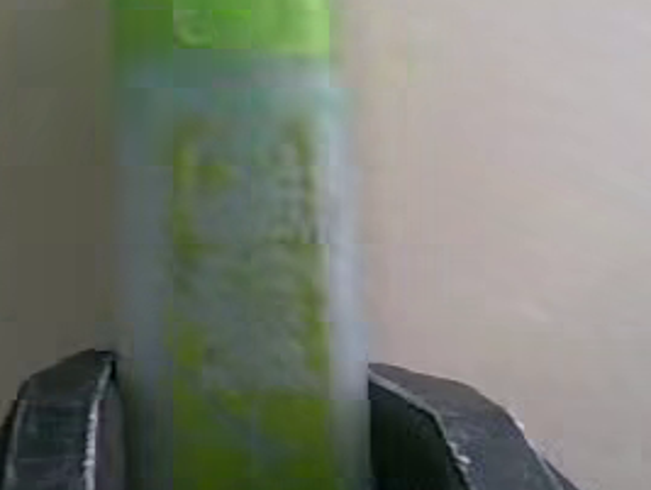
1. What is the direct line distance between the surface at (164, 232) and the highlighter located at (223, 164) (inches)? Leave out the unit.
0.3
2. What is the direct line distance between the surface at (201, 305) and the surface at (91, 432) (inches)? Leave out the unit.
0.7
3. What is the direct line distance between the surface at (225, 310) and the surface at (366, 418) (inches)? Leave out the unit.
0.6
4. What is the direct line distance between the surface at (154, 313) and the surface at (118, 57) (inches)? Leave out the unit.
1.1
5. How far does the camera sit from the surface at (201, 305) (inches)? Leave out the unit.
3.4
